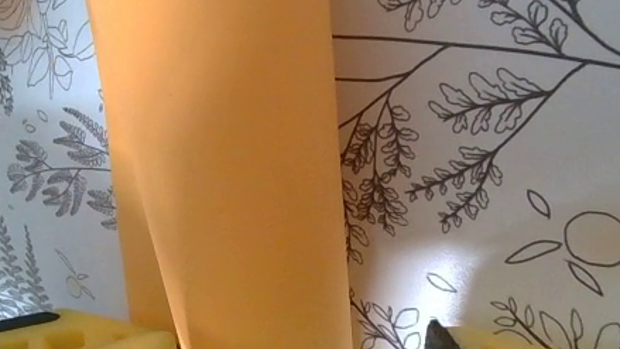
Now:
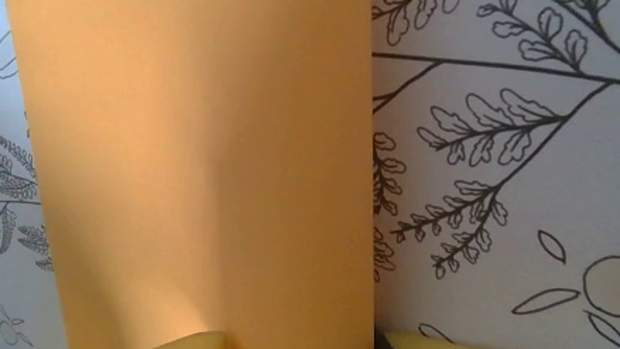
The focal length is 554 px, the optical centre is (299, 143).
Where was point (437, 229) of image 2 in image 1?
[443, 189]
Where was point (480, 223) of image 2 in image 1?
[480, 184]
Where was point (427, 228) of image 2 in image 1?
[435, 188]
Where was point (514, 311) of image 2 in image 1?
[507, 261]
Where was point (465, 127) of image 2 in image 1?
[467, 101]
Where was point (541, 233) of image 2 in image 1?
[530, 192]
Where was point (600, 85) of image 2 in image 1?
[578, 65]
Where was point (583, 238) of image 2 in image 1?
[565, 195]
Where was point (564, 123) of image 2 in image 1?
[548, 97]
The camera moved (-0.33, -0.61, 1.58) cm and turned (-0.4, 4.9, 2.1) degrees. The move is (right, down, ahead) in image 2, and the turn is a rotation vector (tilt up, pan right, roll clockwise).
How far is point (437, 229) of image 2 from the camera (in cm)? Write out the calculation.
Same point in image 1: (443, 189)
Lens distortion: small
Without the rotation = (443, 189) rotated by (0.4, -4.9, -2.1) degrees = (395, 180)
Disparity in y = 180 - 229 = -49 px
Pixels from centre = 180 - 143 = 37 px
Depth = (focal length * move down - pixels from centre * move ahead) / disparity = (554 * (-0.61) - 37 * 1.58) / (-49) = (-337.94 - 58.46) / (-49) = -396.4 / (-49) = 8.1 cm
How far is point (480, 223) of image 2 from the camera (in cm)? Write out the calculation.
Same point in image 1: (480, 184)
Lens distortion: small
Without the rotation = (480, 184) rotated by (0.4, -4.9, -2.1) degrees = (430, 174)
Disparity in x = 430 - 480 = -50 px
Pixels from centre = 430 - 299 = 131 px
Depth = (focal length * move right - pixels from centre * move ahead) / disparity = (554 * (-0.33) - 131 * 1.58) / (-50) = (-182.82 - 206.98) / (-50) = -389.8 / (-50) = 7.8 cm
